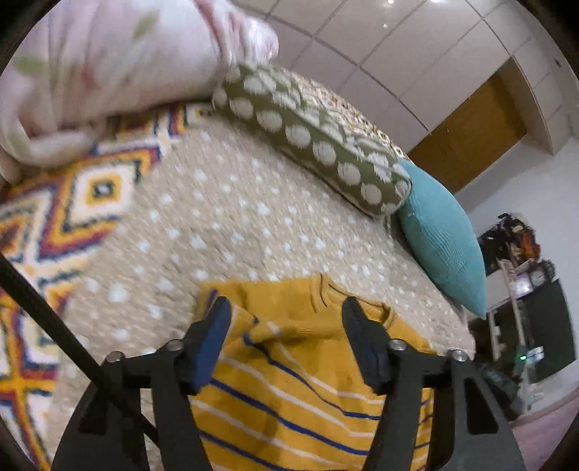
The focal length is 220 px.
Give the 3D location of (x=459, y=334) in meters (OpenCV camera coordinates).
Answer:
(0.417, 0.222, 0.391)

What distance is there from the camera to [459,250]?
374 mm

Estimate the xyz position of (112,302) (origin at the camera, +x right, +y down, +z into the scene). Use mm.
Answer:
(-145, 49, 137)

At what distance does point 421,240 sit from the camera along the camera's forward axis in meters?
0.364

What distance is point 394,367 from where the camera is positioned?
0.065 metres

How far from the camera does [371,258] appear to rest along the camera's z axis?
0.358m

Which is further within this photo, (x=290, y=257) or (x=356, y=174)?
(x=356, y=174)

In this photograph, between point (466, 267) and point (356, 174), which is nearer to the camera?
point (356, 174)

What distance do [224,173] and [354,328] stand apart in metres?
0.254

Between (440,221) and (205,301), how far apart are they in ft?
1.348

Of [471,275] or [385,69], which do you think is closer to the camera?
[471,275]

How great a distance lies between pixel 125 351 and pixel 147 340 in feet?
0.075

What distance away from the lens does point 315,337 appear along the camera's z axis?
0.192 metres

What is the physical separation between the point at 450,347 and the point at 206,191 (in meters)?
0.576

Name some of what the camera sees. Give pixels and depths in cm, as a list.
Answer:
- bed [224, 232]: 23.7 cm

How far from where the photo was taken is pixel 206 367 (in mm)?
74

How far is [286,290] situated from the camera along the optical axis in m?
0.225

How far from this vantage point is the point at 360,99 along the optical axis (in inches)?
58.30
